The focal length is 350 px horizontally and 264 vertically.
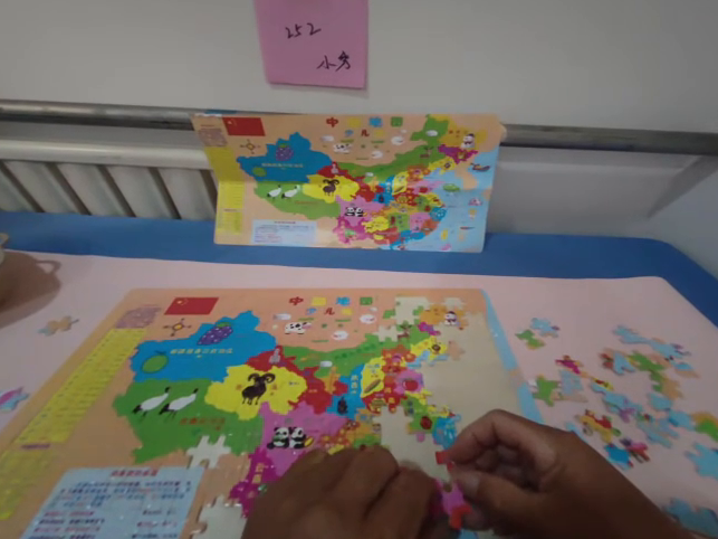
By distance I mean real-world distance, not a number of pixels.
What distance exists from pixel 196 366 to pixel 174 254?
27.1 centimetres

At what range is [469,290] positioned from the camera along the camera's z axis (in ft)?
1.531

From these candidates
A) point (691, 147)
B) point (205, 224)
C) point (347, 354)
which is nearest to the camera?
point (347, 354)

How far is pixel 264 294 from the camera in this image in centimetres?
47.4

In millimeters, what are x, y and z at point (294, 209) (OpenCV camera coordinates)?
(-102, -129, 555)

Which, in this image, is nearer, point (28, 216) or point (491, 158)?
point (491, 158)

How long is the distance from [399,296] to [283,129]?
33.6cm

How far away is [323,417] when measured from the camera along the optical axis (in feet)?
1.121

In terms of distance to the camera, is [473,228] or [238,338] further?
[473,228]

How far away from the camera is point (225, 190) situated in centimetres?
55.6

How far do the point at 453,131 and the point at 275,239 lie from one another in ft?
1.130

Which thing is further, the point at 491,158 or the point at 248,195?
the point at 248,195

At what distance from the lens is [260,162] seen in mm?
505

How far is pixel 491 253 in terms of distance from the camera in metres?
0.548

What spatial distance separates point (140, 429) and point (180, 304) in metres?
0.173

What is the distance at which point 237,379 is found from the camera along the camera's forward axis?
376mm

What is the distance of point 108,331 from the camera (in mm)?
435

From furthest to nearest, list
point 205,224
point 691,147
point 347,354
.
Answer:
point 205,224, point 691,147, point 347,354

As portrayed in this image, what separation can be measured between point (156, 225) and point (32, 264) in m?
0.176

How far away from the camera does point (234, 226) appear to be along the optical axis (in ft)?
1.883

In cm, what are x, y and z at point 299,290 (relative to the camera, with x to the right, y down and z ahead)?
(-7.7, 3.4, 47.7)

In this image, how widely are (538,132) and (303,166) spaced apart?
13.49 inches

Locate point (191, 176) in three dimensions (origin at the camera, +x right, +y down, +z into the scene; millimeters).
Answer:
(-273, -203, 569)
